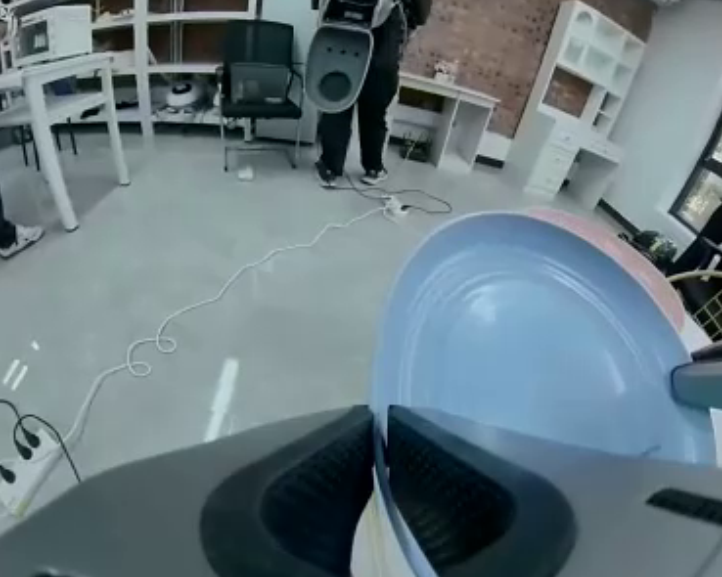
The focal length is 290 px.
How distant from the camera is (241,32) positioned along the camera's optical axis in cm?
156.3

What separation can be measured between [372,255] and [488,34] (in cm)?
254.1

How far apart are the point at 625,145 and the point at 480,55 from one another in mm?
1867

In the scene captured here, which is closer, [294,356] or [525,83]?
[294,356]

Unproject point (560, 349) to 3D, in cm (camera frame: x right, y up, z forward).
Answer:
(11.8, -3.8, 15.5)

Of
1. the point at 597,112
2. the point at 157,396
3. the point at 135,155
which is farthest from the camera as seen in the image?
the point at 597,112

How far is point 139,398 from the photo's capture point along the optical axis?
723mm

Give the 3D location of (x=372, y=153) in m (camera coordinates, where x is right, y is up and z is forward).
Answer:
(0.073, 0.894, 1.835)

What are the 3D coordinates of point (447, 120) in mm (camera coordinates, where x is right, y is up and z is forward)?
(751, 1476, 2292)

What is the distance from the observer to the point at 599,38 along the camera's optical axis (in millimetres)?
1702

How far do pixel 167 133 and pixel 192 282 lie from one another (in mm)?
2012

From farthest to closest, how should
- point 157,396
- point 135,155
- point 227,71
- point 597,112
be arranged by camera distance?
point 597,112
point 135,155
point 227,71
point 157,396

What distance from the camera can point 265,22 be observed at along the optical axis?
5.023ft

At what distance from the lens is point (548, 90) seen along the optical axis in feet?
7.525

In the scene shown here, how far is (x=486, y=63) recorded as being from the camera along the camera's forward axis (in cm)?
222.3

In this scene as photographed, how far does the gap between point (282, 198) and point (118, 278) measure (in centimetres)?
94.1

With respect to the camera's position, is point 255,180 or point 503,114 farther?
point 503,114

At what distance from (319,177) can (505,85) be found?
2168mm

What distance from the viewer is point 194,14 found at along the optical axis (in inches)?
60.13

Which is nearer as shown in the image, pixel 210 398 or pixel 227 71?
pixel 210 398

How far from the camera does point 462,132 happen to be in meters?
2.529

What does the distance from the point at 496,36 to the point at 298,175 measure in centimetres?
230.6

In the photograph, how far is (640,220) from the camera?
7.374 ft
